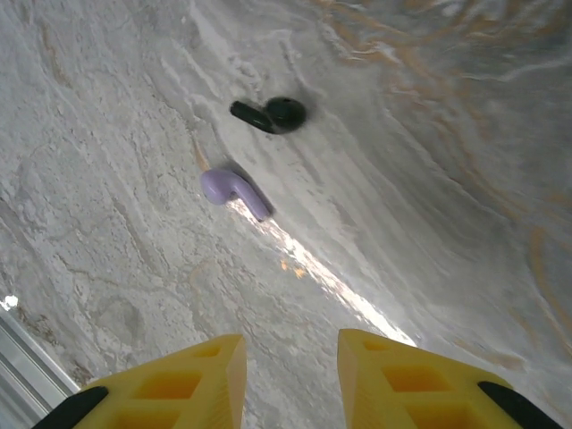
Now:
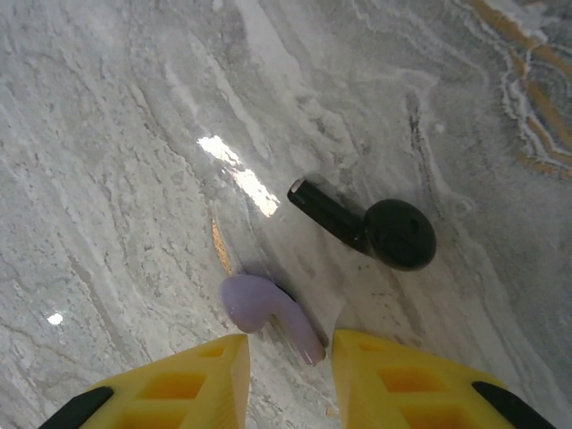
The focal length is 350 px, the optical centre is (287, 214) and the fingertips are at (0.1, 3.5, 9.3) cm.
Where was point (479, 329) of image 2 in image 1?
[350, 170]
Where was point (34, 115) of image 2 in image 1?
[91, 107]
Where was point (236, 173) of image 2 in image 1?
[204, 110]
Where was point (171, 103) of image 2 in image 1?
[165, 79]
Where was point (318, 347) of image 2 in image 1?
[265, 211]
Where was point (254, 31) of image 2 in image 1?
[203, 30]
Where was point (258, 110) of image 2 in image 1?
[210, 70]
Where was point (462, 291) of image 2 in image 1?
[335, 148]
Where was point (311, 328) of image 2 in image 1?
[259, 198]
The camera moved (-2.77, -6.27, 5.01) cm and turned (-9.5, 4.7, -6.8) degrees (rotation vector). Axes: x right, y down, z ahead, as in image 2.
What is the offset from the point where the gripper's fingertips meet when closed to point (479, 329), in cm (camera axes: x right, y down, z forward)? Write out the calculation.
Match in image 1: (350, 170)
Lens distortion: small
Corrected for the turn = (350, 170) rotated by (9.5, -4.7, 6.8) degrees = (331, 117)
Parallax in y = 117 - 329 = -212 px
Pixels from centre = 117 - 214 = -97 px
Depth = (focal length · move down - pixels from centre · move ahead) / parallax = (350 · (-6.27) - (-97) · 5.01) / (-212) = (-2194.5 - (-485.97)) / (-212) = -1708.53 / (-212) = 8.1 cm
Right of the camera = (x - centre x) · depth / focal length = (479 - 287) · 8.1 / 350 = 4.4 cm
Down from the camera = (y - centre y) · depth / focal length = (329 - 214) · 8.1 / 350 = 2.7 cm
Offset = (right, down, depth) - fingertips = (4.4, 2.7, 8.1) - (0.1, 3.5, 9.3) = (4.3, -0.8, -1.2) cm
Between the fingers? maybe
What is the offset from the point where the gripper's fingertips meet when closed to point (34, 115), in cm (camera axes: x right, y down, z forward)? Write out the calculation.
Match in image 1: (91, 107)
Lens distortion: small
Corrected for the turn = (91, 107) rotated by (9.5, -4.7, 6.8) degrees = (54, 4)
Parallax in y = 4 - 115 = -111 px
Pixels from centre = 4 - 214 = -210 px
Depth = (focal length · move down - pixels from centre · move ahead) / parallax = (350 · (-6.27) - (-210) · 5.01) / (-111) = (-2194.5 - (-1052.1)) / (-111) = -1142.4 / (-111) = 10.3 cm
Right of the camera = (x - centre x) · depth / focal length = (34 - 287) · 10.3 / 350 = -7.4 cm
Down from the camera = (y - centre y) · depth / focal length = (115 - 214) · 10.3 / 350 = -2.9 cm
Offset = (right, down, depth) - fingertips = (-7.4, -2.9, 10.3) - (0.1, 3.5, 9.3) = (-7.5, -6.4, 1.0) cm
Between the fingers? no
